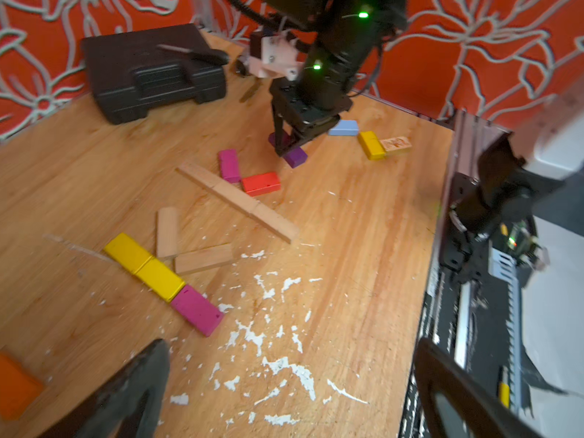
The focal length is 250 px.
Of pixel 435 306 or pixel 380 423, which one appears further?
pixel 435 306

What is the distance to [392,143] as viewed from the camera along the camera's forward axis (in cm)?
48.8

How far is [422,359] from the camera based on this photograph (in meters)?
0.091

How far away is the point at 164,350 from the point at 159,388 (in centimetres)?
1.2

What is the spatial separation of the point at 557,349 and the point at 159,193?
61.2 cm

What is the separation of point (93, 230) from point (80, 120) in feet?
0.785

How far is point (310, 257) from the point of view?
14.49 inches

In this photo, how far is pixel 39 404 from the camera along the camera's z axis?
257 mm

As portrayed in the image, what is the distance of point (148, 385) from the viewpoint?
3.31 inches

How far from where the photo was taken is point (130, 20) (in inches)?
21.32

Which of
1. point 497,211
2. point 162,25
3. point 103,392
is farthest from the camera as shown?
point 162,25

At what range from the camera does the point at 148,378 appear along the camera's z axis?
84 mm

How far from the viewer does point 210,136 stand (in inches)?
18.42

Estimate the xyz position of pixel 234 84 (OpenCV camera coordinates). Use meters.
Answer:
(-0.131, -0.288, 0.554)

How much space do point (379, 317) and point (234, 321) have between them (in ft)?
0.630

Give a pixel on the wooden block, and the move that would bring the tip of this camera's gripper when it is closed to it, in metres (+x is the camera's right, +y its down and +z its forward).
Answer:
(396, 143), offset (0.210, -0.189, 0.392)

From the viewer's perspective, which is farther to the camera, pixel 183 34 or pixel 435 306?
pixel 183 34

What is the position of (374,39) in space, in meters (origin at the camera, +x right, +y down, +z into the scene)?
(0.082, -0.167, 0.239)
